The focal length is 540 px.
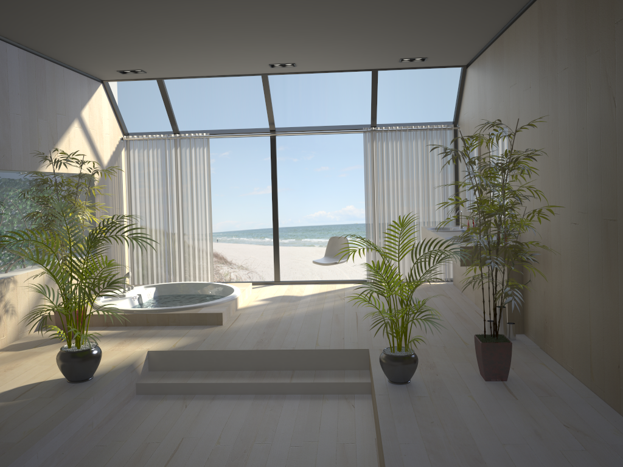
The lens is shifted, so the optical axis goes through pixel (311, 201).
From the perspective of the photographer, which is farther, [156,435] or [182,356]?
[182,356]

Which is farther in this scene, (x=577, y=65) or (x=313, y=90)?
(x=313, y=90)

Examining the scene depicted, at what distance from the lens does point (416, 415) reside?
3.08m

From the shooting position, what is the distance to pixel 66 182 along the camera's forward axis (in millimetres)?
4976

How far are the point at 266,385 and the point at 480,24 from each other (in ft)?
11.9

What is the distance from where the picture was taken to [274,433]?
3.49 meters

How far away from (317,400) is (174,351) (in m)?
1.28

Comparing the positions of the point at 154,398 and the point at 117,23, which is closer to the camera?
the point at 154,398

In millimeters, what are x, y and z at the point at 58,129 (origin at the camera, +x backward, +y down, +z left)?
(-5768, -765, 2708)

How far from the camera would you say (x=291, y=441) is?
3.37m

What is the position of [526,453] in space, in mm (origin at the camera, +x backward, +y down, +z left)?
(-2612, 1226, -1043)

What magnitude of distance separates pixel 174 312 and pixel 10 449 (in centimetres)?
252

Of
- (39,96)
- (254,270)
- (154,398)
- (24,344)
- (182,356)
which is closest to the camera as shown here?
(154,398)

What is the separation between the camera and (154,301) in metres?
6.42

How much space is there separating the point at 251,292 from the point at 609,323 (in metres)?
4.51

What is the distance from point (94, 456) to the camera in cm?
324

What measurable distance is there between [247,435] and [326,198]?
46.9 ft

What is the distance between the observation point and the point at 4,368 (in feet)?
13.5

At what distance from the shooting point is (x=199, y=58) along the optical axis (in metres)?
5.84

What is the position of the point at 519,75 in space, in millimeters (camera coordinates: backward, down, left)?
(-4599, -1072, -1780)

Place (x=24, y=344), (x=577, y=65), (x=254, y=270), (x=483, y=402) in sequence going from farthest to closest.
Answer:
(x=254, y=270) → (x=24, y=344) → (x=577, y=65) → (x=483, y=402)

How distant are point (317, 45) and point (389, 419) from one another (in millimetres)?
3704

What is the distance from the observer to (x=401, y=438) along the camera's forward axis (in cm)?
281
